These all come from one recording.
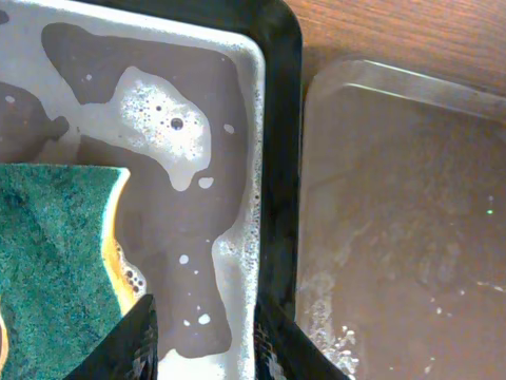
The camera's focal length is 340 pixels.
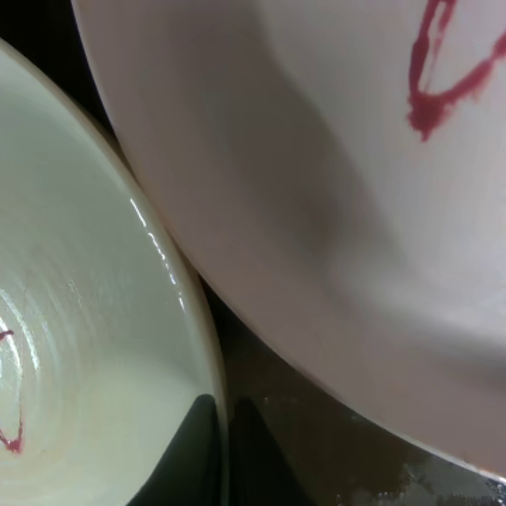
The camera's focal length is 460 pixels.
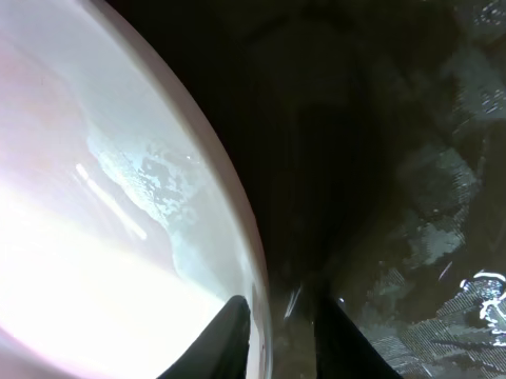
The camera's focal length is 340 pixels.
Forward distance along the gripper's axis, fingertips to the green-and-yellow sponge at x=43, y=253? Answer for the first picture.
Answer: approx. 5.3 cm
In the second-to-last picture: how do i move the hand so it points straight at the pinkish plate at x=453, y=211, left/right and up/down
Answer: right 4.5 cm, up 4.1 cm
